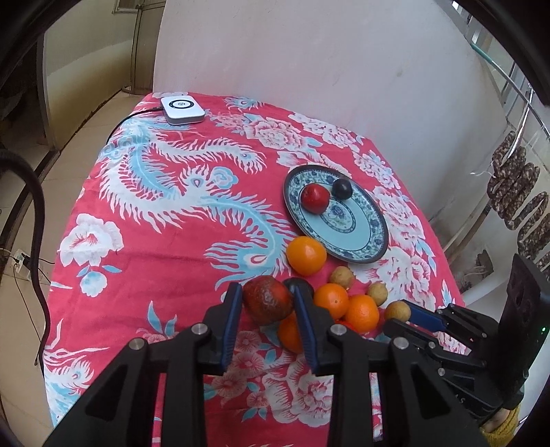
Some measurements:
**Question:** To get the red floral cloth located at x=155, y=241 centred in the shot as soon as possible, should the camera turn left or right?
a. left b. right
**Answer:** a

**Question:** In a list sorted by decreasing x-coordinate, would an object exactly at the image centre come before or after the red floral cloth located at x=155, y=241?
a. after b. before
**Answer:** b

